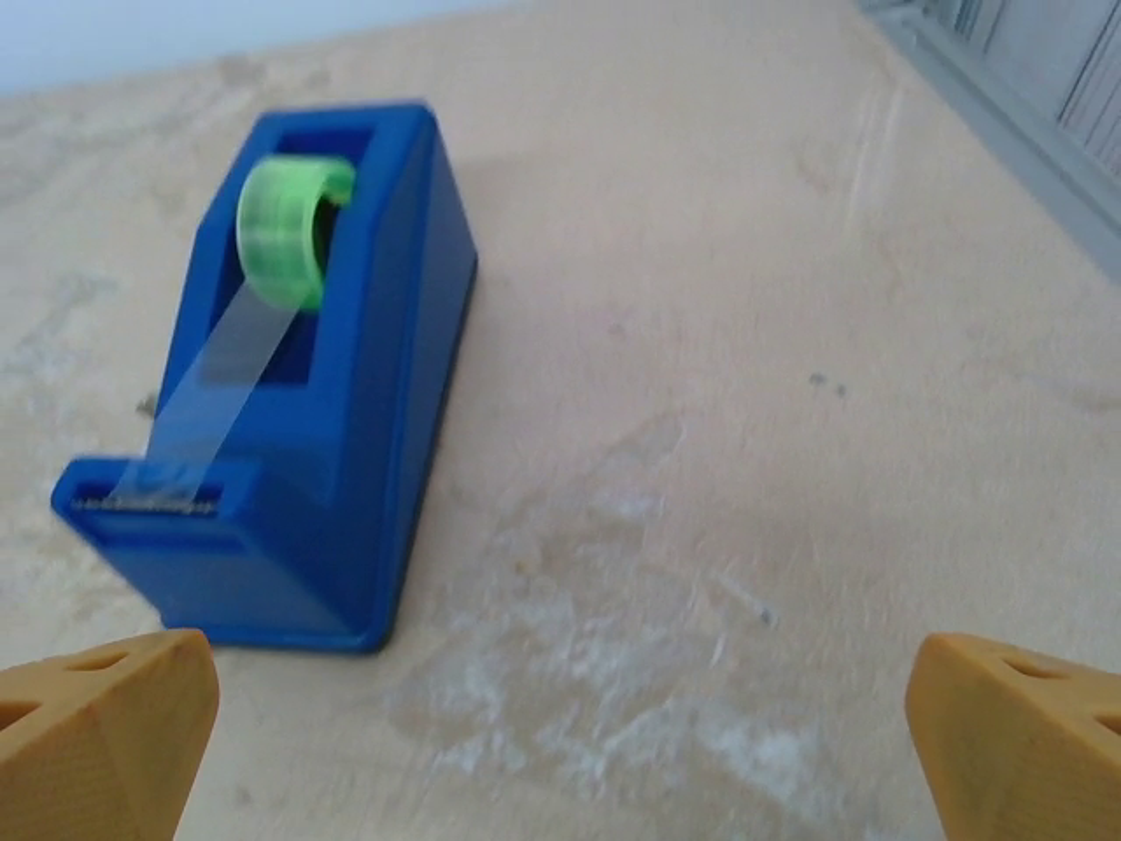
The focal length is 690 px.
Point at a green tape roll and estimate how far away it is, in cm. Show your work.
Pixel: (293, 193)
Opposite edges: (265, 300), (306, 157)
Size in the image = sqrt((306 - 265)**2 + (300 - 157)**2) = 149 px
True size ~ 4.0 cm
Depth = focal length * true size / size in the image = 690 * 4.0 / 149 = 18.5 cm
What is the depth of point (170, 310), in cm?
27.0
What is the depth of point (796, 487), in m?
0.193
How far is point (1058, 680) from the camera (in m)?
0.076
